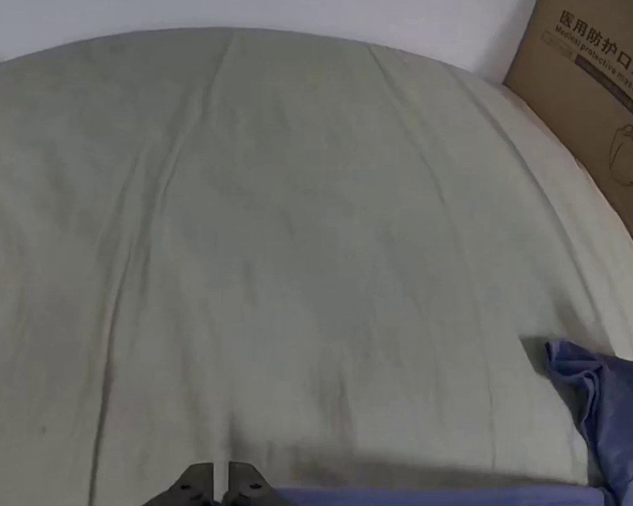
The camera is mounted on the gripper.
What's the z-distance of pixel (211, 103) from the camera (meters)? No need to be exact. Somewhere near 0.40 m.
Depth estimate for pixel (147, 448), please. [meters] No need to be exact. 0.16 m, roughly.
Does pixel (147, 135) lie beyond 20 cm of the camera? yes
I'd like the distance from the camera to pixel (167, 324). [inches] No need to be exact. 8 in from the camera.
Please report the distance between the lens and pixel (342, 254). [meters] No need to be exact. I'd say 0.28 m.
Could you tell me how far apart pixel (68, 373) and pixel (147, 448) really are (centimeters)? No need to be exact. Somewhere around 7 cm.
